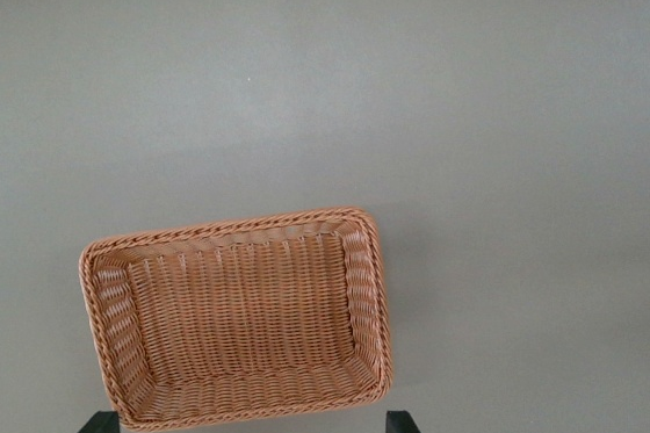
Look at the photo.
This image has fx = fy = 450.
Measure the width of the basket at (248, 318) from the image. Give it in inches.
Best guess: 9.4in.
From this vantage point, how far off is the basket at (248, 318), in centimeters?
About 57.9cm from the camera.
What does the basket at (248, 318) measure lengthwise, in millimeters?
That's around 341mm.
